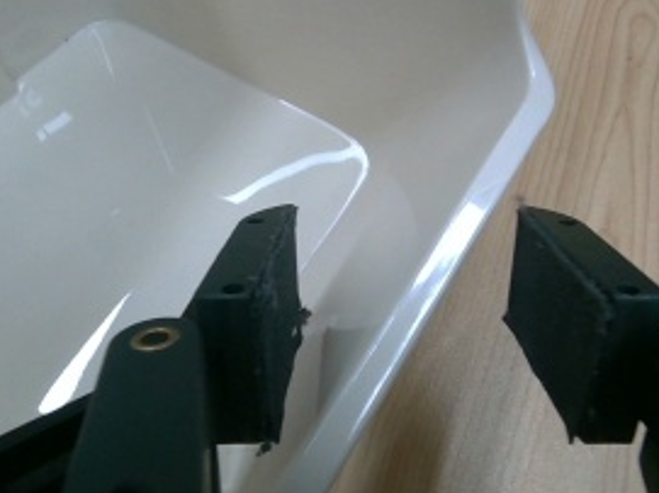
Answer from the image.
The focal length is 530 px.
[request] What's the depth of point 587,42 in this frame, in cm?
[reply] 19.6
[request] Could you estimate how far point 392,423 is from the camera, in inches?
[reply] 5.1
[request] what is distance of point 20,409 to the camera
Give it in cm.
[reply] 12.9
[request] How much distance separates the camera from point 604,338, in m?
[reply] 0.071
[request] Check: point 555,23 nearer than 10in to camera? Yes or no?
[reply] Yes
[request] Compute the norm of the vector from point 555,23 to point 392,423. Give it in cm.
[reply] 16.6
